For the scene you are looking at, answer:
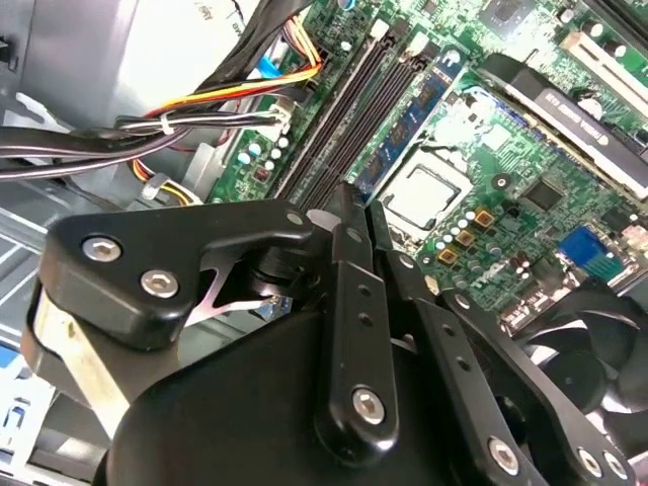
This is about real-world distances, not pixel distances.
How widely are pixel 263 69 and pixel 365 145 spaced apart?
0.079 meters

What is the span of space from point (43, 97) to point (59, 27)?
1.94 inches

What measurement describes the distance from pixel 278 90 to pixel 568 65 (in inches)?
6.31

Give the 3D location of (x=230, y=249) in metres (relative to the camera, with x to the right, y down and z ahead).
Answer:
(-0.022, 0.002, 0.097)

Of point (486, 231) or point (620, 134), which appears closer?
point (620, 134)

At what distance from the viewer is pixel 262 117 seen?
0.695 feet

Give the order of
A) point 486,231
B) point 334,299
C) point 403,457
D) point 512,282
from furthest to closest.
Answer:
1. point 512,282
2. point 486,231
3. point 334,299
4. point 403,457

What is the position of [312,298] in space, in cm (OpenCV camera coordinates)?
(-0.3, 1.6, 10.8)

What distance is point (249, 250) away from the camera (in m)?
0.104

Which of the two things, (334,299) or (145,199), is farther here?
(145,199)

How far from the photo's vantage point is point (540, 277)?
11.37 inches

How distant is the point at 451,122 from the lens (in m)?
0.240

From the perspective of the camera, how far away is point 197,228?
9.4 centimetres

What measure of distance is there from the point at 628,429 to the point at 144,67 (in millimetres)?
329

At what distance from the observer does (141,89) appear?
26.0 centimetres

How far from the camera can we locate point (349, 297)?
0.299 ft

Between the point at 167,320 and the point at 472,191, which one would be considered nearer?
the point at 167,320

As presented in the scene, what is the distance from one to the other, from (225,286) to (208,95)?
0.376 ft

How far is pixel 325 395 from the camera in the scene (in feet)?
0.216

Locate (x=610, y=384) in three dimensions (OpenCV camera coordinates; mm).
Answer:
(145, 73, 200)

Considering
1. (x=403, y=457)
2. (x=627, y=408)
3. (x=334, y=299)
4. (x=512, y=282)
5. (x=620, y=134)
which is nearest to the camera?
(x=403, y=457)

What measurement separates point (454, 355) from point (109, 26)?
0.269m

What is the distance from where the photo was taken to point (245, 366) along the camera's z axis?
0.071 meters
